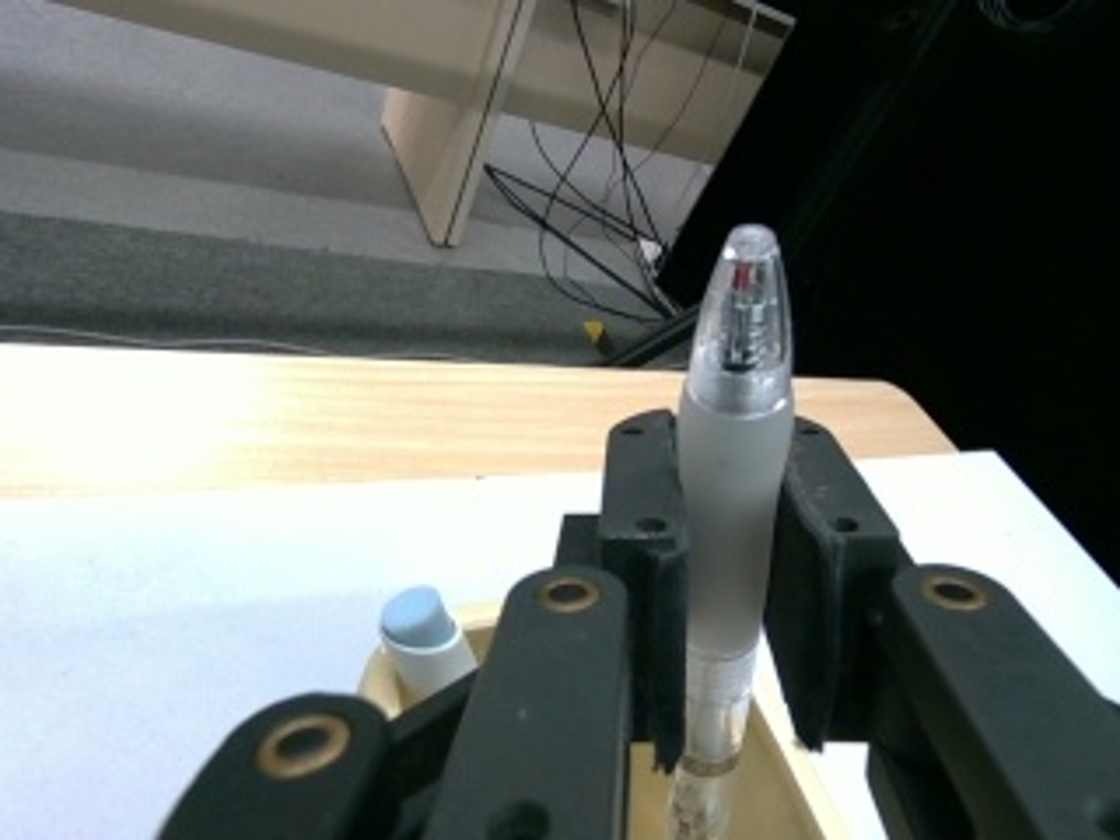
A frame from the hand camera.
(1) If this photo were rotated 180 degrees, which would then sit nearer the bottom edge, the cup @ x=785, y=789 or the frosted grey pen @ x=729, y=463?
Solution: The frosted grey pen.
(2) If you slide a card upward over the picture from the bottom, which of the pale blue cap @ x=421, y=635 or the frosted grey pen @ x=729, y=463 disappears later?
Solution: The frosted grey pen.
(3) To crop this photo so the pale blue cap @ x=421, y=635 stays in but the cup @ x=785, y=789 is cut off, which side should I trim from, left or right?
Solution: Right.
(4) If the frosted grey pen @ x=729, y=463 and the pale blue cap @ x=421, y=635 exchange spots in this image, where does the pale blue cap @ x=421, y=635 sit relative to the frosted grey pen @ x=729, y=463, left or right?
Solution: Right.
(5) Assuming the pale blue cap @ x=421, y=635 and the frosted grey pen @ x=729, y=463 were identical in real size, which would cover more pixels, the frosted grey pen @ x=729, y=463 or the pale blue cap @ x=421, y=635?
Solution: The frosted grey pen.
